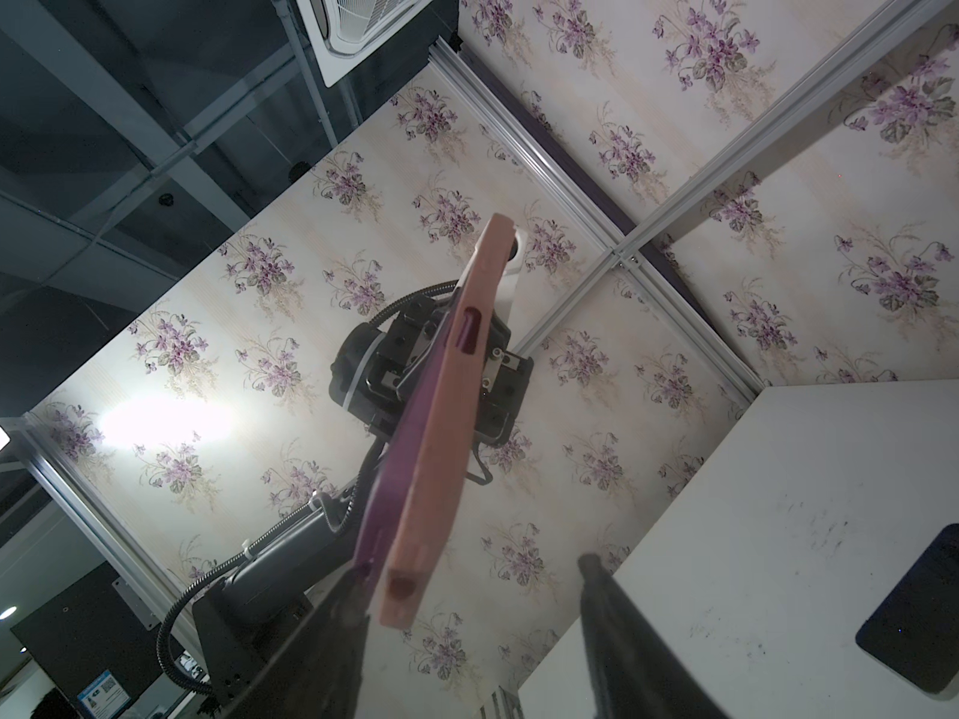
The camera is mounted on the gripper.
up-down alignment to the salmon-pink phone case at pixel (443, 480), tool frame:
0.028 m up
the salmon-pink phone case at pixel (443, 480) distance from lens:
0.084 m
